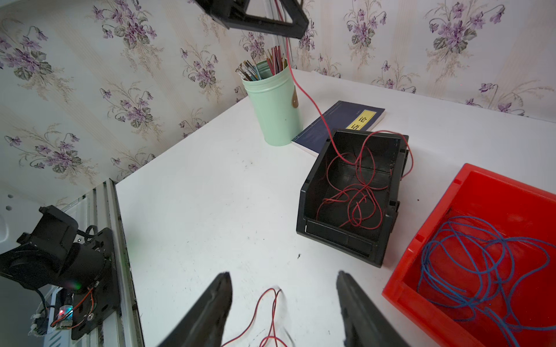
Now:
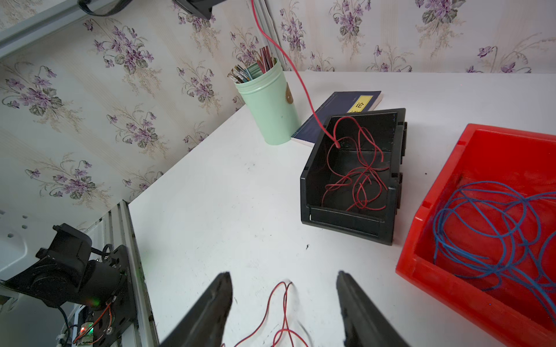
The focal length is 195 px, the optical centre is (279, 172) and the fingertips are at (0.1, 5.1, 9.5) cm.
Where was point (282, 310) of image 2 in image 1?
[270, 316]
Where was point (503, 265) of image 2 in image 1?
[478, 300]
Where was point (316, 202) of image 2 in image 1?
[312, 213]
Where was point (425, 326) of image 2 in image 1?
out of view
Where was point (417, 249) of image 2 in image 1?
[405, 277]
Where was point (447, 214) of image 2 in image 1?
[434, 245]
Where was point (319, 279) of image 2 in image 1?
[307, 289]
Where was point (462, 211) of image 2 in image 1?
[448, 244]
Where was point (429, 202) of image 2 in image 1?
[422, 236]
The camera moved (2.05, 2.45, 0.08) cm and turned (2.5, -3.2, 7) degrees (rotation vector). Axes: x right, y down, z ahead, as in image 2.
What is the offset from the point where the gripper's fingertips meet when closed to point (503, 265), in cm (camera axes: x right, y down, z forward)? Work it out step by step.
In image 1: (478, 300)
Lens distortion: small, but non-square pixels can throw off triangulation
Estimated depth ≈ 19.7 cm
Right of the camera ≈ 22.6 cm
Down from the camera ≈ 8.9 cm
Offset = (right, down, depth) - fingertips = (22.6, 8.9, 19.7) - (0.1, 5.1, 9.5) = (22.5, 3.8, 10.2) cm
Would the fingertips close on that exact spot? no
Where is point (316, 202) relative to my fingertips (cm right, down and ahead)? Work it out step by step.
In image 1: (312, 213)
Lens distortion: small
Without the rotation = (312, 213) rotated by (-2.5, 3.2, -7) degrees = (329, 217)
Parallax in y = 217 - 202 = 15 px
Pixels from centre = 217 - 172 = 45 px
Depth = (focal length * move down - pixels from centre * move ahead) / parallax = (195 * 2.45 - 45 * 0.08) / 15 = (477.75 - 3.6) / 15 = 474.15 / 15 = 31.6 cm
Right of the camera ≈ 6.0 cm
Down from the camera ≈ 4.5 cm
Offset = (right, down, depth) - fingertips = (6.0, 4.5, 31.6) - (0.1, 5.1, 9.5) = (5.9, -0.6, 22.1) cm
Would the fingertips close on that exact spot? no
